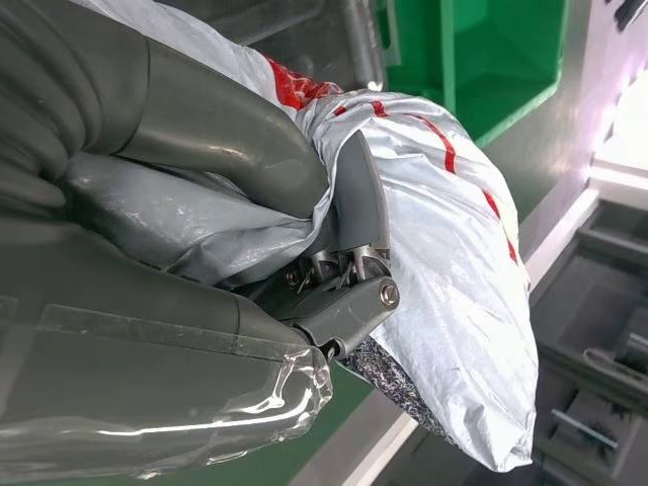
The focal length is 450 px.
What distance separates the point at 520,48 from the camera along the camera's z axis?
2.406 feet

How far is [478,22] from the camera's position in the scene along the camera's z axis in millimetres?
759

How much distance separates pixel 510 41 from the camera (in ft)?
2.42

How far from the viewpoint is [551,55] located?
2.327 ft

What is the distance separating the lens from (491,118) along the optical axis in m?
0.66

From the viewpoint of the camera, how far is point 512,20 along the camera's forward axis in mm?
718

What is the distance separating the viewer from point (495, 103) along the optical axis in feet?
2.29

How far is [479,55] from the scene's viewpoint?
0.78m

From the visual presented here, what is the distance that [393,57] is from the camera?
506 millimetres
